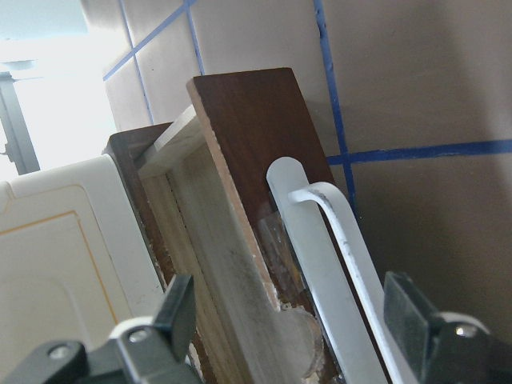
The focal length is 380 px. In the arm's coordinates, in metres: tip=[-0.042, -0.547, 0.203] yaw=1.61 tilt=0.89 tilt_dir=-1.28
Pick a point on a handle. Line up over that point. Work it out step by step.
Handle: at (320, 241)
Going straight down, the gripper lands at: (492, 169)
Error right in the image ~ -0.035 m
Error up in the image ~ -0.019 m
Image right, in the arm's axes = (cos(yaw), sin(yaw)) = (cos(1.61), sin(1.61)) = (-0.039, 0.999)
Image up, in the arm's axes = (-sin(yaw), cos(yaw)) = (-0.999, -0.039)
Move = error right * image right + error up * image up = -0.035 * (-0.039, 0.999) + (-0.019) * (-0.999, -0.039) = (0.020, -0.034) m
Target = tip + move = (-0.042, -0.547) + (0.020, -0.034) = (-0.022, -0.581) m
Length of the move = sqrt(0.020**2 + (-0.034)**2) = 0.039 m
Already lined up (within 0.02 m)? 0.039 >= 0.02, so no
